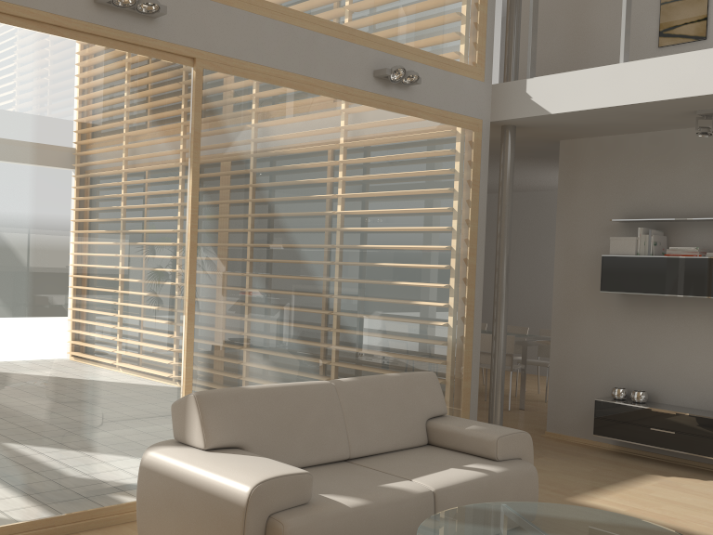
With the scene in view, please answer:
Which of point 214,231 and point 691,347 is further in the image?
point 691,347

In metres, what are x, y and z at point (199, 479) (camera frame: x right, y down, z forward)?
(-0.70, 0.95, 3.65)

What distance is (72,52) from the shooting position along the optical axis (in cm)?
433

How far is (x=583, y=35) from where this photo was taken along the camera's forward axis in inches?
290

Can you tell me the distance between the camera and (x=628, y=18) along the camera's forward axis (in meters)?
5.96

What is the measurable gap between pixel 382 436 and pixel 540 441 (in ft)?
10.1

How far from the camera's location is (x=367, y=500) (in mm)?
3725

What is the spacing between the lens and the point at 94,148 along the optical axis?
4.42 m

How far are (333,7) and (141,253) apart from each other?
7.05ft

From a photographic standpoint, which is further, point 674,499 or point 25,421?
point 674,499

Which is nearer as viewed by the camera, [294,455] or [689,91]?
[294,455]

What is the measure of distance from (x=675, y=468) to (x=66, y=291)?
15.6ft

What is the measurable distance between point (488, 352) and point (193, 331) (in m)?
4.80

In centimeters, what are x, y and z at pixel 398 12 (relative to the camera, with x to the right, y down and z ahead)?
(30, -182, 595)

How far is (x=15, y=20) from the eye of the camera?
412 centimetres

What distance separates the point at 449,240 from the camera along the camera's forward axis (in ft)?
21.0

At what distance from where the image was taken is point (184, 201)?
4804 millimetres

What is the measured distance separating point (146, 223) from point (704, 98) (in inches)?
147

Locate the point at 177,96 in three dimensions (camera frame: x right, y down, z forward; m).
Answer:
(-1.02, -0.98, 4.76)

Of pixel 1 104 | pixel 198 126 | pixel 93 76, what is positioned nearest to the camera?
pixel 1 104

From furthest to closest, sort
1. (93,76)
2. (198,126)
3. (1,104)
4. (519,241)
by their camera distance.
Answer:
(519,241) → (198,126) → (93,76) → (1,104)

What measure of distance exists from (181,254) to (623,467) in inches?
151

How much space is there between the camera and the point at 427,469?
14.2 ft
